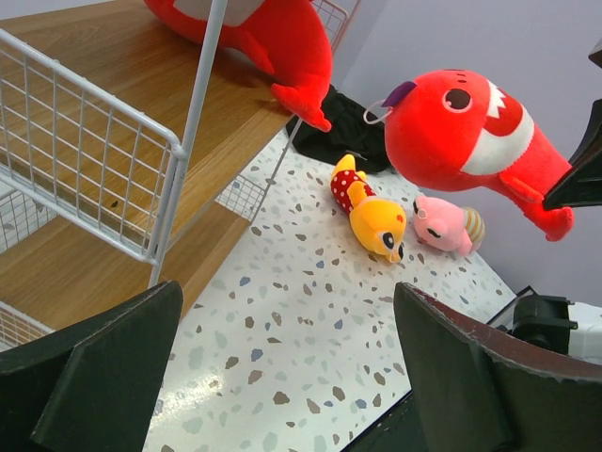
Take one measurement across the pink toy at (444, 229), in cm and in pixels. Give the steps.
True size ≈ 9.1 cm
Edges: (439, 249), (453, 204)
Size in the image = √((453 - 439)² + (249 - 204)²) = 47 px
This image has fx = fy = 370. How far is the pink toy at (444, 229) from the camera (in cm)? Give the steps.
Distance = focal length · true size / size in the image = 370 · 9.1 / 47 = 71.6 cm
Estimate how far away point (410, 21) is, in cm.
89.6
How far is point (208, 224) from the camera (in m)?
0.515
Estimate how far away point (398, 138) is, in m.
0.333
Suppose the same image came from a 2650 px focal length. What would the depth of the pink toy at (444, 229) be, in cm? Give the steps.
Distance = focal length · true size / size in the image = 2650 · 9.1 / 47 = 513.1 cm
